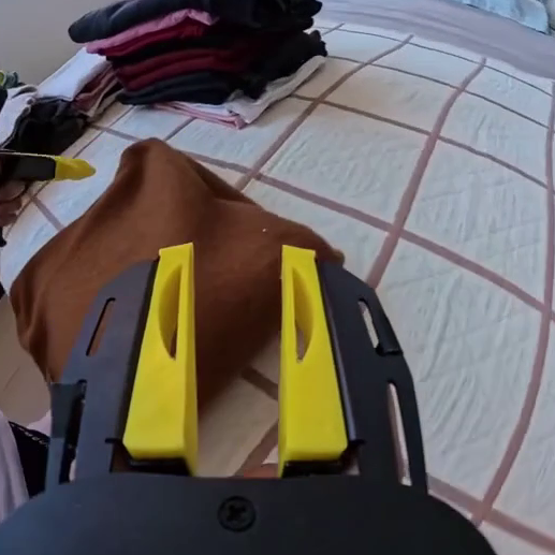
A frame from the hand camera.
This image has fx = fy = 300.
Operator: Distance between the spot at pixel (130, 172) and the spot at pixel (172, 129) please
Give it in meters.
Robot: 0.162 meters
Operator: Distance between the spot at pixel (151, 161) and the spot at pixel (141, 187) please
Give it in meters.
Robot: 0.030 meters
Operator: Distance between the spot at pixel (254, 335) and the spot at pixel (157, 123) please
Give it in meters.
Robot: 0.385 meters
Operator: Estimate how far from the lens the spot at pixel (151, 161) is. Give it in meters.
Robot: 0.273 meters
